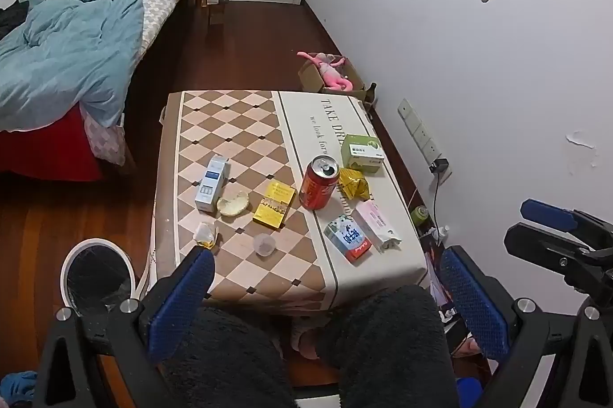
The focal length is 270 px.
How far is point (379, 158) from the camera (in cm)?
64.6
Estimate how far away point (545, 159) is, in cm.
62.4
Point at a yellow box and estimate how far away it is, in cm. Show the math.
Position in the image: (275, 206)
Opposite edges: (262, 198), (288, 210)
Apparent span = √((288 - 262)² + (210 - 198)²) = 29 px
Real span ≈ 5.8 cm
Distance from the camera = focal length · real span / apparent span = 270 · 5.8 / 29 = 54.0 cm
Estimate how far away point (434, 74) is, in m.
1.030
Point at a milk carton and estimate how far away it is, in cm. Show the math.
Position in the image: (348, 238)
Opposite edges: (333, 221), (363, 254)
Apparent span = √((363 - 333)² + (254 - 221)²) = 45 px
Real span ≈ 8.9 cm
Distance from the camera = focal length · real span / apparent span = 270 · 8.9 / 45 = 53.4 cm
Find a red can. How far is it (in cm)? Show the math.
Position in the image: (320, 182)
Opposite edges: (303, 177), (334, 188)
Apparent span = √((334 - 303)² + (188 - 177)²) = 33 px
Real span ≈ 6.4 cm
Distance from the camera = focal length · real span / apparent span = 270 · 6.4 / 33 = 52.4 cm
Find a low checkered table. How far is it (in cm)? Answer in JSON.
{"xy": [235, 114], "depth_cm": 69.2}
